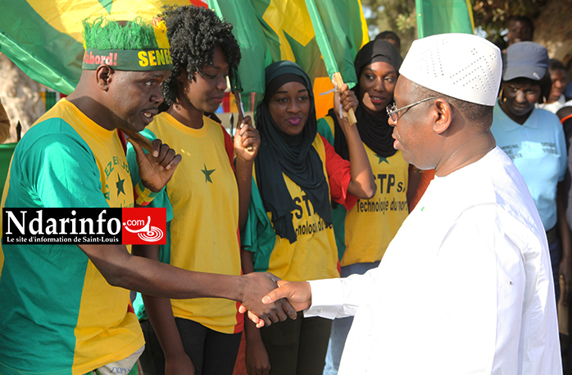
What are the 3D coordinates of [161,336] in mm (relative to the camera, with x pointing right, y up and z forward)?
(-616, -736, 2440)

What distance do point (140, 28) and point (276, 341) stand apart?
6.37 ft

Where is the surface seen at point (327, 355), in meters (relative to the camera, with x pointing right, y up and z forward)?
(0.32, -1.30, 3.82)

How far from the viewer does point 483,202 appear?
1.50 m

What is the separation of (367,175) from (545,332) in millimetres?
1883

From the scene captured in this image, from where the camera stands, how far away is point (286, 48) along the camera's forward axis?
11.8 feet

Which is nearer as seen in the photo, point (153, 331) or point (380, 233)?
point (153, 331)

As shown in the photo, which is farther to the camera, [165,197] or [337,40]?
[337,40]

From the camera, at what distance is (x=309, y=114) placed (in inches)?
131

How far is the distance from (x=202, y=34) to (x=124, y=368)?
5.76 ft

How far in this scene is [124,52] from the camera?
203 centimetres

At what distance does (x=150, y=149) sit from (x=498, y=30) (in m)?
8.60

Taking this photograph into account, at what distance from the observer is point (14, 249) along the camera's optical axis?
6.24 ft

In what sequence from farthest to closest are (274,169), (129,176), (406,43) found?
1. (406,43)
2. (274,169)
3. (129,176)

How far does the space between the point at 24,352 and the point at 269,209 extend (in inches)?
59.2

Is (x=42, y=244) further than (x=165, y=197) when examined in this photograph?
No

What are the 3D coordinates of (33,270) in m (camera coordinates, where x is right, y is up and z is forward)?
(-0.96, -0.32, 1.87)

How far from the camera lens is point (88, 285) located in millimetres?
1932

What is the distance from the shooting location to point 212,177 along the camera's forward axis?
105 inches

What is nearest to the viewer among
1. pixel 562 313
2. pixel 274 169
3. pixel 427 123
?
pixel 427 123

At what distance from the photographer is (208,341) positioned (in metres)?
2.64

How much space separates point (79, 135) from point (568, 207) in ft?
12.5

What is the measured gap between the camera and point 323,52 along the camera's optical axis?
11.1ft
